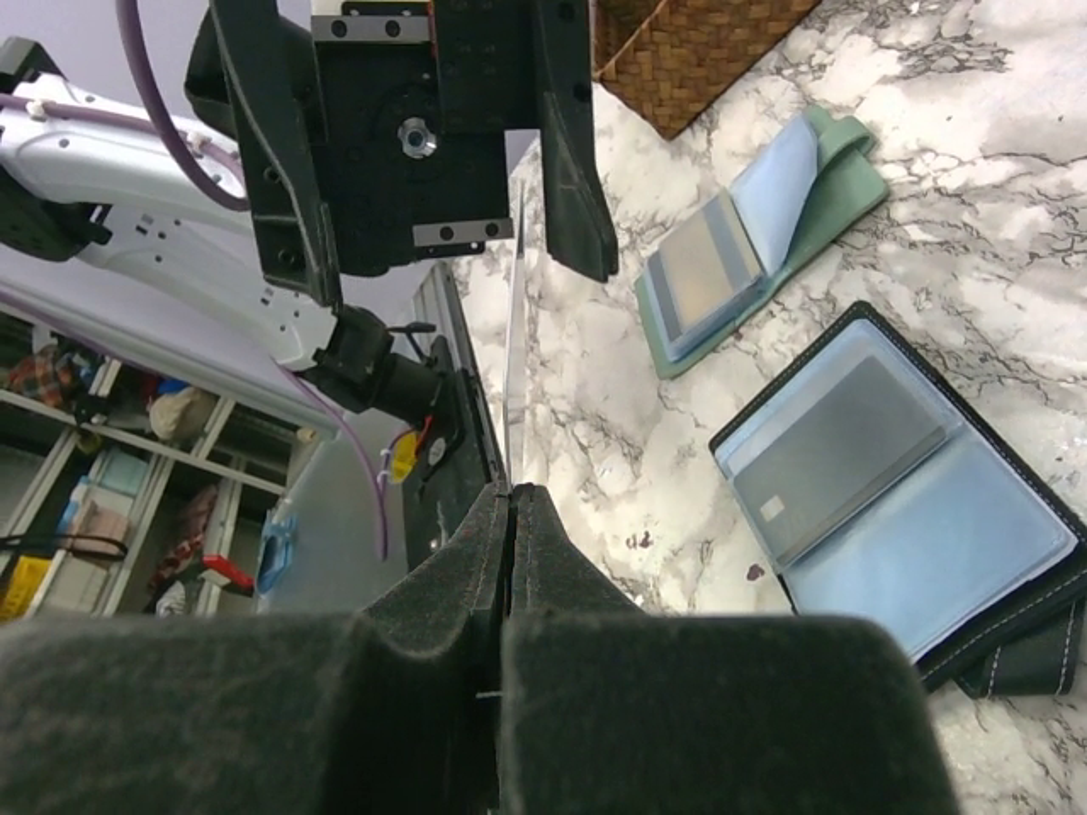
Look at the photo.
farthest of the grey credit card and the green wallet ... green wallet
the grey credit card size along longest axis (cm) ... 8.5
the card holder at column 839, row 573 camera range (cm) ... 26.0
